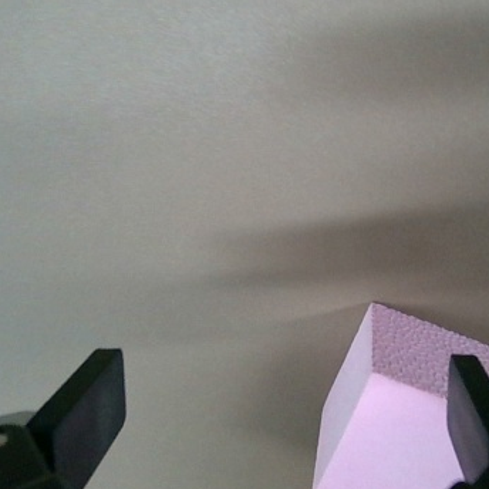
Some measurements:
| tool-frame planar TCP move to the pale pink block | right 33 millimeters and down 41 millimeters |
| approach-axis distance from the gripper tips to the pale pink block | 33 millimeters |
